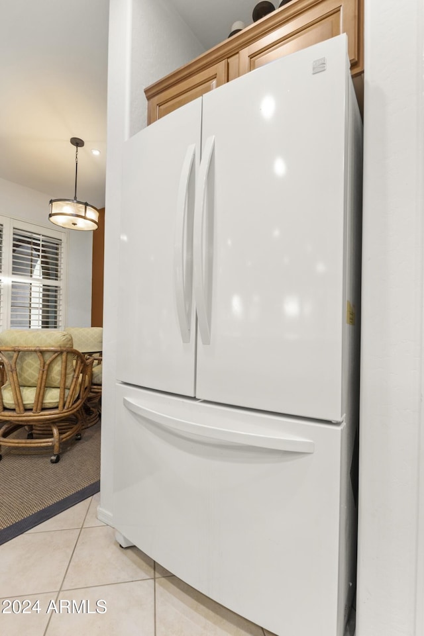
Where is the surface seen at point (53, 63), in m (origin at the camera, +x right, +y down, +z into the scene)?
(-1.22, -1.98, 2.36)

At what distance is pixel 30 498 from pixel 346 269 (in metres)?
2.06

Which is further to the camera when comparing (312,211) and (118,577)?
(118,577)

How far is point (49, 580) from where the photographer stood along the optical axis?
119 cm

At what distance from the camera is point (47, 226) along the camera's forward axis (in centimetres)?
483

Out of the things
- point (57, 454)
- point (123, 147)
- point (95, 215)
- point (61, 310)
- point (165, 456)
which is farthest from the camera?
point (61, 310)

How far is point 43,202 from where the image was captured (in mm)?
4801

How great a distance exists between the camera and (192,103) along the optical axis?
42.1 inches

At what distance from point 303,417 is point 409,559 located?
452mm

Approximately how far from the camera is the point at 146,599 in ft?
3.64

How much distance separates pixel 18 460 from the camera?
2.26 meters

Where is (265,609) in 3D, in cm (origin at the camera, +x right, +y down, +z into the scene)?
(15, 83, 86)

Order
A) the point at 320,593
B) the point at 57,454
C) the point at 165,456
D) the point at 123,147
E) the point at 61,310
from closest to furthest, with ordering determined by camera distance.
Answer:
the point at 320,593 → the point at 165,456 → the point at 123,147 → the point at 57,454 → the point at 61,310

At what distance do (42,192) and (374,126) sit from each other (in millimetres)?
5142

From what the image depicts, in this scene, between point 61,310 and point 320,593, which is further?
point 61,310

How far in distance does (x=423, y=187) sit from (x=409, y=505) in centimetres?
84

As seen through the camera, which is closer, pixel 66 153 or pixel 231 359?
pixel 231 359

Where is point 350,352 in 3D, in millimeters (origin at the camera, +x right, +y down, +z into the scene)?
(393, 98, 863)

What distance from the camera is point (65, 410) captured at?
2.32 metres

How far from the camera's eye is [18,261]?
14.8 feet

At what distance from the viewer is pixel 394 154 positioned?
84 centimetres

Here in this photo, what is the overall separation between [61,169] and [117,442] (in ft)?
13.2

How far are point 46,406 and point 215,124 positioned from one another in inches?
87.7
